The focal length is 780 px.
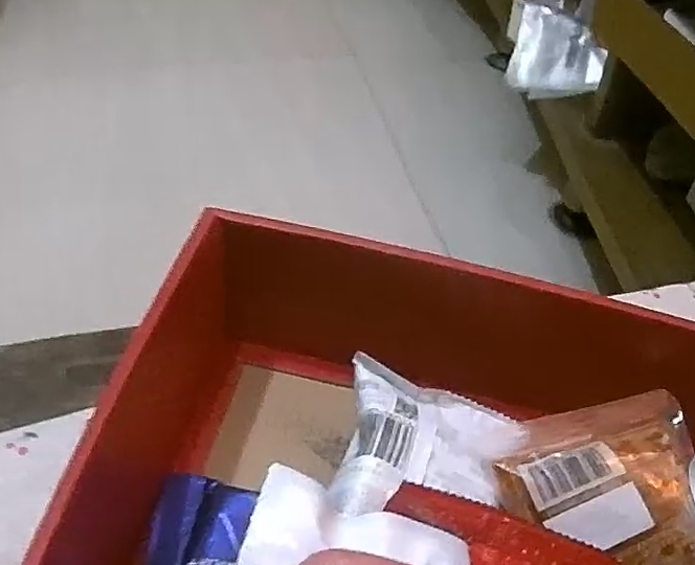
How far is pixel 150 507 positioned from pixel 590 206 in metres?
0.596

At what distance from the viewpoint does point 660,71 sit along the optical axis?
0.624 metres

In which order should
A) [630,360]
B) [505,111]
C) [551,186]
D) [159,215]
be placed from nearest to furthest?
1. [630,360]
2. [159,215]
3. [551,186]
4. [505,111]

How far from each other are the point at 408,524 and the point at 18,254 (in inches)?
27.39

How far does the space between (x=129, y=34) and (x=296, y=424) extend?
3.552 feet

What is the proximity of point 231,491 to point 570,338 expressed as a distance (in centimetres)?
13.7

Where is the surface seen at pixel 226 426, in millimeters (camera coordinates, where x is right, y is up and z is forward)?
(-47, -56, 300)

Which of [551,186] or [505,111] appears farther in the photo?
[505,111]

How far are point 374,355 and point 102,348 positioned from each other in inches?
5.29

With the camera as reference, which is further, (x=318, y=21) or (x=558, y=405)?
(x=318, y=21)

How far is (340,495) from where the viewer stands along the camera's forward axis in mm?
227

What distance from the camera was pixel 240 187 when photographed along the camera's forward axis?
2.991ft

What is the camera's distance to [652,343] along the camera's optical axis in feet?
0.913

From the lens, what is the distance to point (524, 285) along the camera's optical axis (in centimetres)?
27.8

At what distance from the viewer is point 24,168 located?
2.997 ft

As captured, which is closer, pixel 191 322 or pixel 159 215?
pixel 191 322

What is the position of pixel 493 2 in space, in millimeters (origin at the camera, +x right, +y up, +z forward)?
(219, 431, 1126)

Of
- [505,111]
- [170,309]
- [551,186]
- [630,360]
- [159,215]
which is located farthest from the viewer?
[505,111]

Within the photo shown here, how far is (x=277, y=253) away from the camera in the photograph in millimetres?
291

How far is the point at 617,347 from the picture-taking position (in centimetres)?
28.3

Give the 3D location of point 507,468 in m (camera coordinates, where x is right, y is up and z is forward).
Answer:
(0.055, -0.062, 0.258)

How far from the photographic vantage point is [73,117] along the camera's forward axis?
3.313 feet

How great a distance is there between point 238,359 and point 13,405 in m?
0.107
